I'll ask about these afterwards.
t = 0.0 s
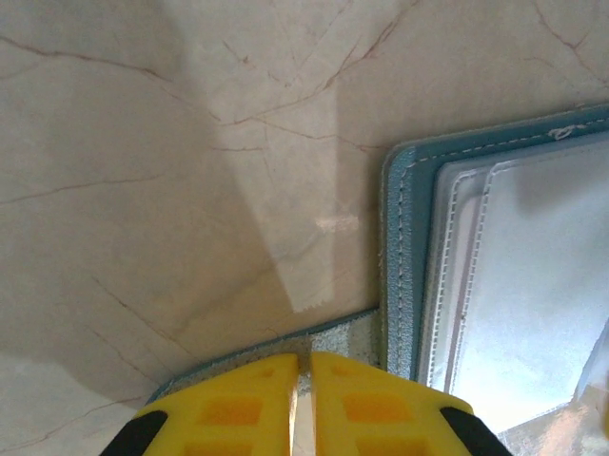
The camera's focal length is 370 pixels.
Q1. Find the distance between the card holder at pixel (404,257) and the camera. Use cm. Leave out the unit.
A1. 8

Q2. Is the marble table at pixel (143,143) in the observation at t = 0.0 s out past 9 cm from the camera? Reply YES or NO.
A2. NO

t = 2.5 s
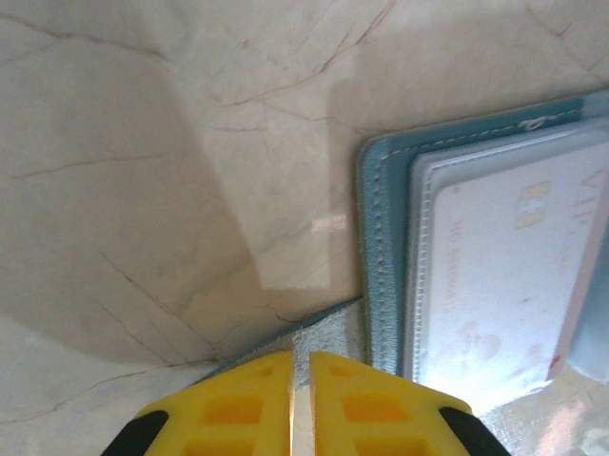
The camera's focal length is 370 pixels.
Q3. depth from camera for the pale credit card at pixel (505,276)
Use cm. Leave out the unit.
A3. 10

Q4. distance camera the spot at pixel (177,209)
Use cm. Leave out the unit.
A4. 7

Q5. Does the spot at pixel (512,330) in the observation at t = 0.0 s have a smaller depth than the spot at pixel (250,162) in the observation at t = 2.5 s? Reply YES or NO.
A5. NO

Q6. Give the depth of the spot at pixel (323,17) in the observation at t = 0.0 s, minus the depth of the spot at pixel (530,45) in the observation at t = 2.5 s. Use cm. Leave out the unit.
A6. -2

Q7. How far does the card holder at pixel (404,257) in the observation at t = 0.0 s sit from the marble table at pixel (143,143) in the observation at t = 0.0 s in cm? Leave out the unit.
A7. 6

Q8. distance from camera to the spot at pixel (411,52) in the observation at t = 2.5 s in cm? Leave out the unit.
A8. 7

